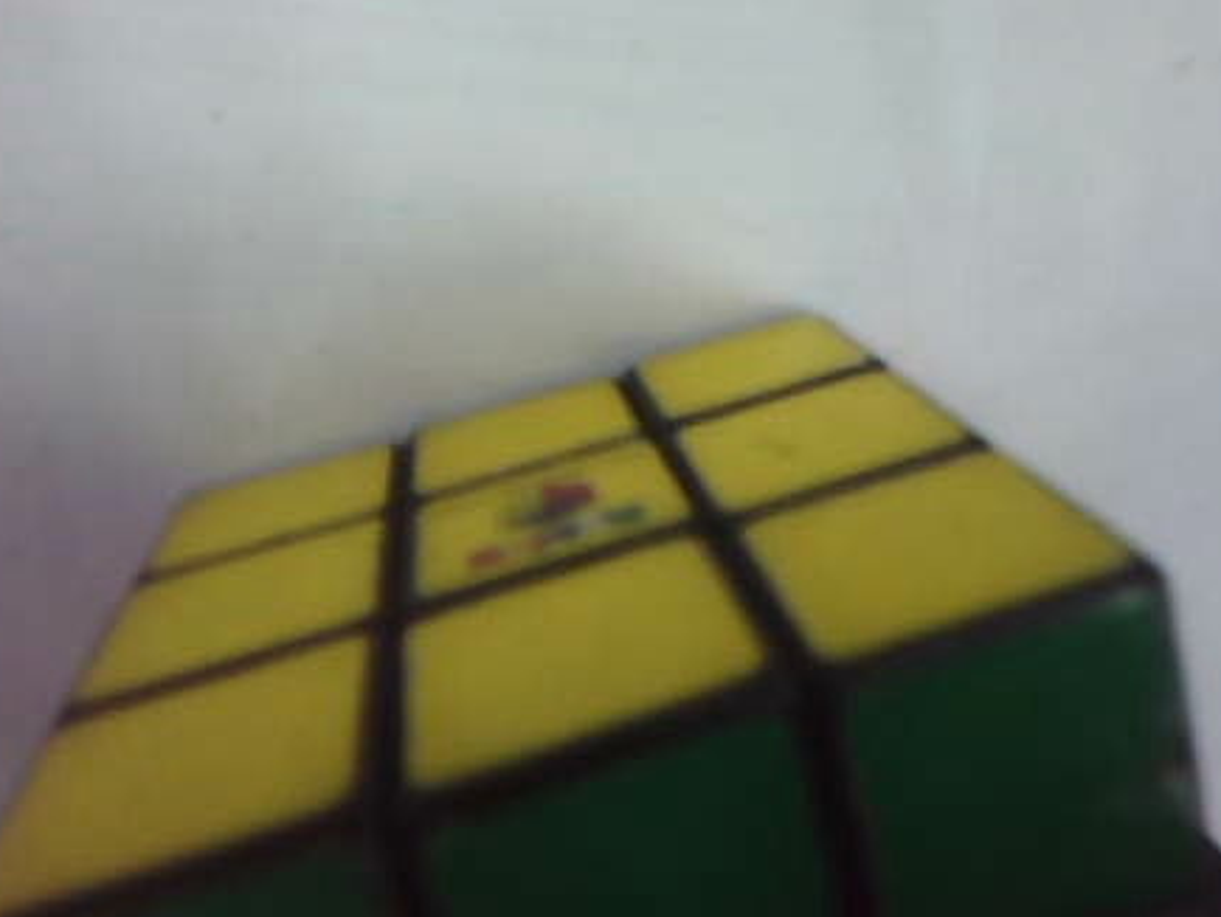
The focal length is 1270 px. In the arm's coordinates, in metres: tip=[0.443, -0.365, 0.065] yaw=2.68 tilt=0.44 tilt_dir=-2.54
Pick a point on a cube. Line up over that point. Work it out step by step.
Cube: pixel (701, 653)
Spot straight below the gripper: (591, 681)
Gap right in the image: about 0.000 m
Gap up in the image: about 0.023 m
Image right, in the arm's axes = (cos(yaw), sin(yaw)) = (cos(2.68), sin(2.68)) = (-0.895, 0.445)
Image up, in the arm's axes = (-sin(yaw), cos(yaw)) = (-0.445, -0.895)
Move = gap right * image right + gap up * image up = 0.000 * (-0.895, 0.445) + 0.023 * (-0.445, -0.895) = (-0.010, -0.021) m
Goal = tip + move = (0.443, -0.365) + (-0.010, -0.021) = (0.433, -0.386) m
Length of the move = sqrt((-0.010)^2 + (-0.021)^2) = 0.023 m
Lined up already (within 0.02 m)? 0.023 >= 0.02, so no
